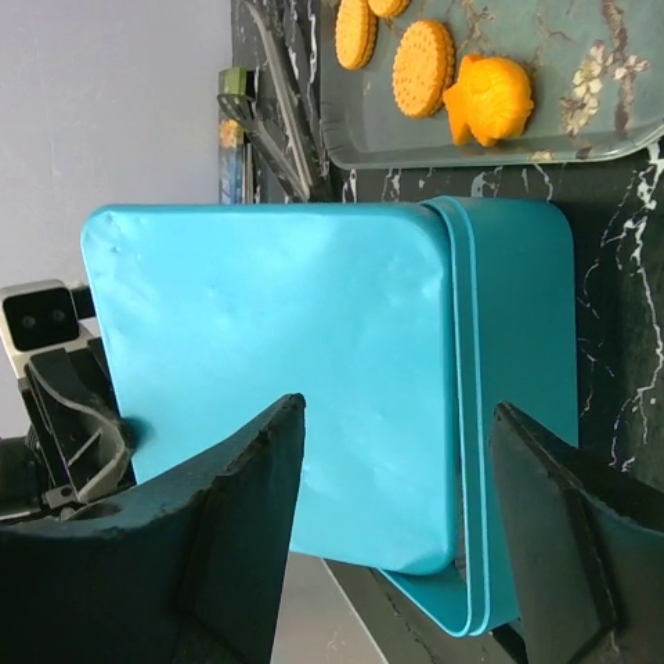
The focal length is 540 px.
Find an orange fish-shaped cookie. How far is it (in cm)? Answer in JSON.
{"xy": [490, 104], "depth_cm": 22.8}
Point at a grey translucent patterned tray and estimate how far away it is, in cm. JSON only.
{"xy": [621, 68], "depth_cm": 19.2}
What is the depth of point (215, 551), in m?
0.08
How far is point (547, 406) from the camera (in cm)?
22.0
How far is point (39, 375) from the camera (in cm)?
33.5
